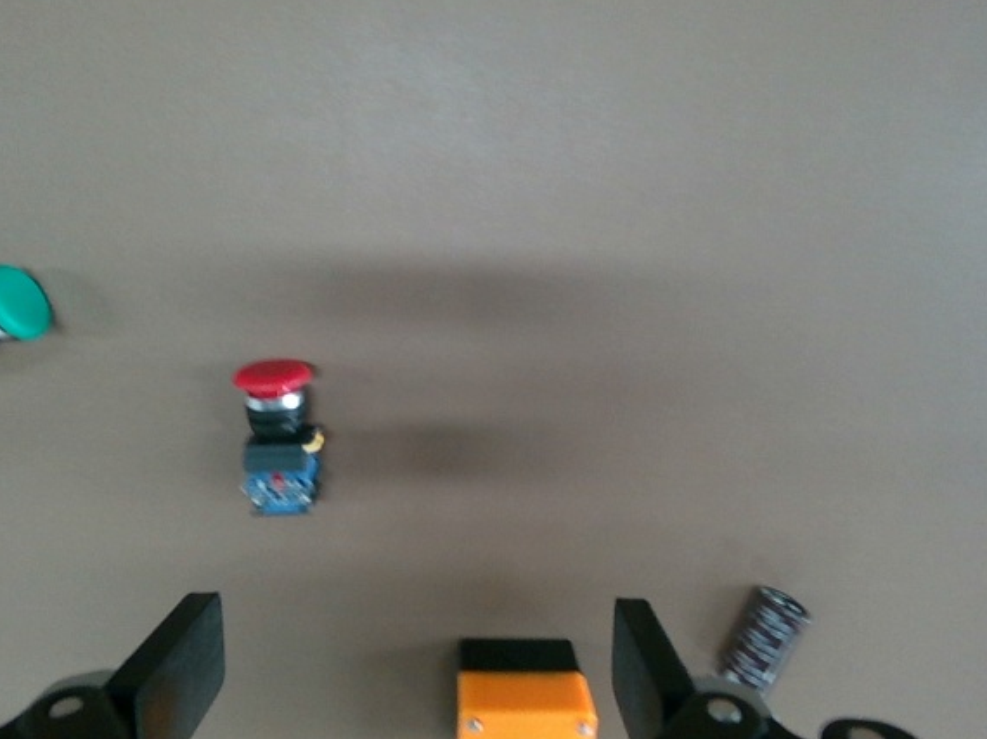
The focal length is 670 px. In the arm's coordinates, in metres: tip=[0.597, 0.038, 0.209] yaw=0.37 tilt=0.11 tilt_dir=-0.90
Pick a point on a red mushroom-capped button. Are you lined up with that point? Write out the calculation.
Red mushroom-capped button: at (269, 378)
Where the gripper would land: (432, 396)
Offset right in the picture ≈ -0.082 m
Offset up in the picture ≈ 0.019 m
Picture right, in the arm's axes = (cos(yaw), sin(yaw)) = (cos(0.37), sin(0.37)) = (0.932, 0.362)
Picture up, in the arm's axes = (-sin(yaw), cos(yaw)) = (-0.362, 0.932)
Move = offset right × picture right + offset up × picture up = -0.082 × (0.932, 0.362) + 0.019 × (-0.362, 0.932) = (-0.083, -0.012) m
Goal = tip + move = (0.597, 0.038) + (-0.083, -0.012) = (0.514, 0.026) m
Distance to move = √((-0.083)² + (-0.012)²) = 0.084 m
Lined up (within 0.02 m)? 0.084 ≥ 0.02, so no
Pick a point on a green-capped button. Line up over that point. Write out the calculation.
Green-capped button: at (11, 298)
Where the gripper would land: (432, 396)
Offset right in the picture ≈ -0.204 m
Offset up in the picture ≈ 0.061 m
Picture right, in the arm's axes = (cos(yaw), sin(yaw)) = (cos(0.37), sin(0.37)) = (0.932, 0.362)
Picture up, in the arm's axes = (-sin(yaw), cos(yaw)) = (-0.362, 0.932)
Move = offset right × picture right + offset up × picture up = -0.204 × (0.932, 0.362) + 0.061 × (-0.362, 0.932) = (-0.212, -0.017) m
Goal = tip + move = (0.597, 0.038) + (-0.212, -0.017) = (0.385, 0.021) m
Distance to move = √((-0.212)² + (-0.017)²) = 0.213 m
Lined up already (within 0.02 m)? 0.213 ≥ 0.02, so no
